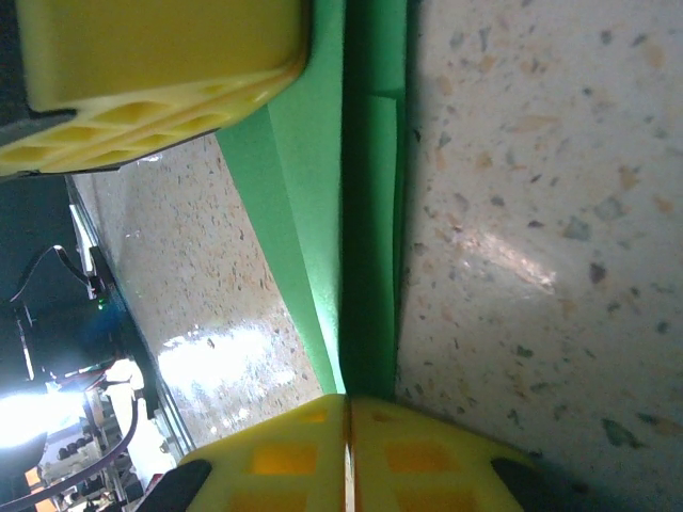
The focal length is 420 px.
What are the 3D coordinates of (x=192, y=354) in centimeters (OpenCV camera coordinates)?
(-8.0, 5.0, 22.2)

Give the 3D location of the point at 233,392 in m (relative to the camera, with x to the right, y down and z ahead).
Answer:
(-0.048, 0.057, 0.180)

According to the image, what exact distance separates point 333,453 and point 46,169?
0.077m

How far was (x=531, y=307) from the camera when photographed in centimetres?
5.8

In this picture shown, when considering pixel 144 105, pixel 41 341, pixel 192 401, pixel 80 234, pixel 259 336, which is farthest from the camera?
pixel 80 234

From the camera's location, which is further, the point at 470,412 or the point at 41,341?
the point at 41,341

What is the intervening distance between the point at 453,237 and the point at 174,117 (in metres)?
0.053

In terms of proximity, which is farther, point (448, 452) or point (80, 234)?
point (80, 234)

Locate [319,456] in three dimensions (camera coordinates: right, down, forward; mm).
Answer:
(-4, 31, 66)

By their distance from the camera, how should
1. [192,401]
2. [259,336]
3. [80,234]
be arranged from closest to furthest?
[259,336], [192,401], [80,234]

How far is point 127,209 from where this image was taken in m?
0.279

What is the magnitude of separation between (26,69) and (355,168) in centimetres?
4.9

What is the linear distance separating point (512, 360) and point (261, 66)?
60 mm

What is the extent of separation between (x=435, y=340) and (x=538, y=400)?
0.020 metres

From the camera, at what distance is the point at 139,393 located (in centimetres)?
36.1

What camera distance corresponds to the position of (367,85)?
0.068 metres

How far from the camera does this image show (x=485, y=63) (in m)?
0.056

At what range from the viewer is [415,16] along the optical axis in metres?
0.063

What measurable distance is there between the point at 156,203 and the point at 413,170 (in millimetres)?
179

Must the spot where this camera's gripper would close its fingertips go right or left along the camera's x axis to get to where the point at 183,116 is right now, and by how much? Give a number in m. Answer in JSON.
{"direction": "left", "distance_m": 0.030}

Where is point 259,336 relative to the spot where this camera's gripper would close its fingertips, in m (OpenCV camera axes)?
(-0.030, -0.009, 0.048)

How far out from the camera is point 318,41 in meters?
0.067

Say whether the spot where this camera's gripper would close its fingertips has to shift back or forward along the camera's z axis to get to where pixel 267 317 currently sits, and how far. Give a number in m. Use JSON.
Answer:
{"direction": "forward", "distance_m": 0.040}

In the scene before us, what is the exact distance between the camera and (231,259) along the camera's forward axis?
147 mm

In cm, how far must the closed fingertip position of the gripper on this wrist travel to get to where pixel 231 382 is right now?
10.0

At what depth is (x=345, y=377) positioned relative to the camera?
0.093 meters
